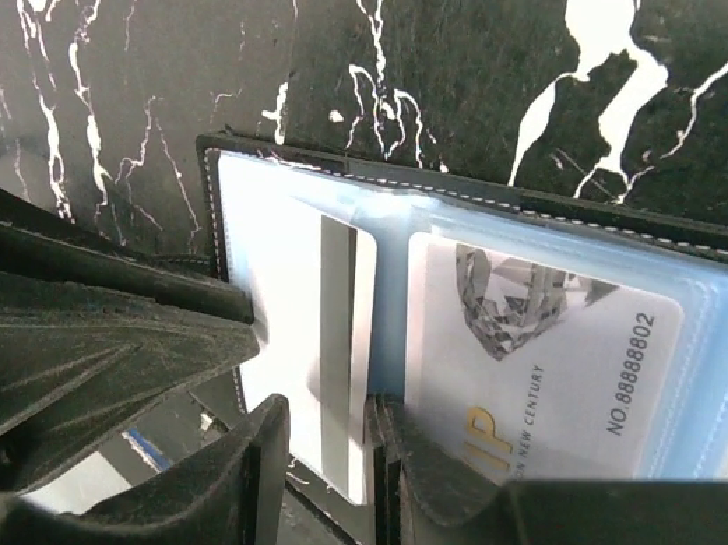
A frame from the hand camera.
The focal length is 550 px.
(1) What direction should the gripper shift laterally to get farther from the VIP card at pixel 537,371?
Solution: Left
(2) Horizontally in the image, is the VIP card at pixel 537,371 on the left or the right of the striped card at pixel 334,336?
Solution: Right
